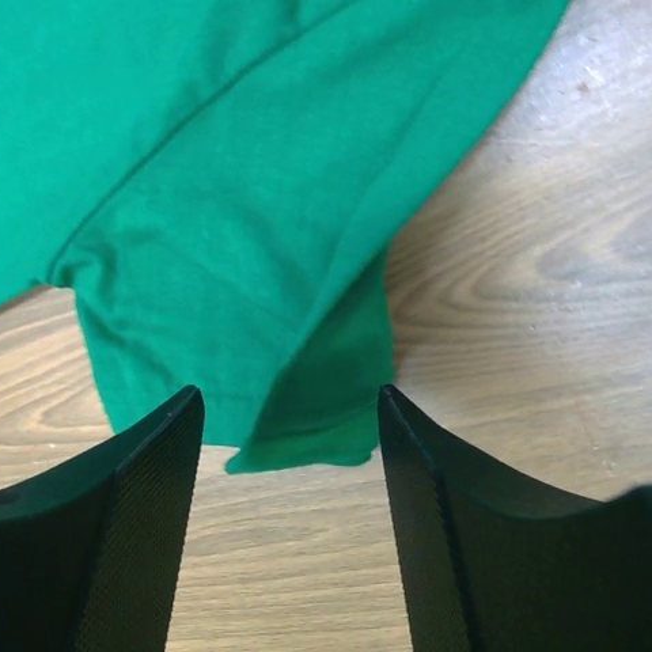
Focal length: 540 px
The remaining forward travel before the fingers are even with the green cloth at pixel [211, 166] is 8 cm.
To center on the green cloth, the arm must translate left.
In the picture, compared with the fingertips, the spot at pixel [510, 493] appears lower.
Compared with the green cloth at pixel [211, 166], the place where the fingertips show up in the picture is lower.
